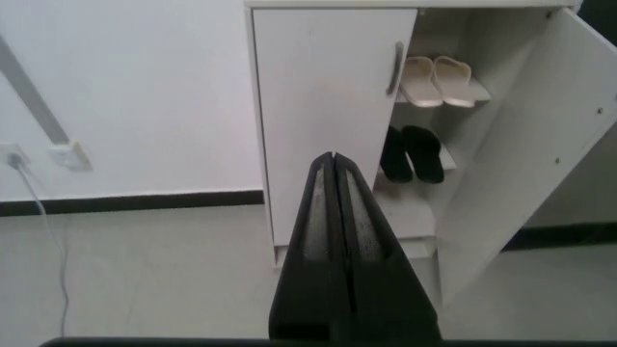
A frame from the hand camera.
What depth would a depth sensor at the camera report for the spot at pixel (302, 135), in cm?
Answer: 67.9 centimetres
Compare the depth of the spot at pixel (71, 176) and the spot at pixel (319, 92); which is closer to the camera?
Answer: the spot at pixel (319, 92)
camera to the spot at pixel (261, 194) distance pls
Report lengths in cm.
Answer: 125.2 centimetres
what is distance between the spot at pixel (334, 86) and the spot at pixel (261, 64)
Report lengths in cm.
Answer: 14.3 centimetres
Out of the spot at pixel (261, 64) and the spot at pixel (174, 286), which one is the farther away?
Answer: the spot at pixel (174, 286)
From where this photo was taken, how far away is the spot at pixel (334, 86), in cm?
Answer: 60.2 centimetres
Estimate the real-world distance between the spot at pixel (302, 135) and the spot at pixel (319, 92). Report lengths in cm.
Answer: 10.9 centimetres
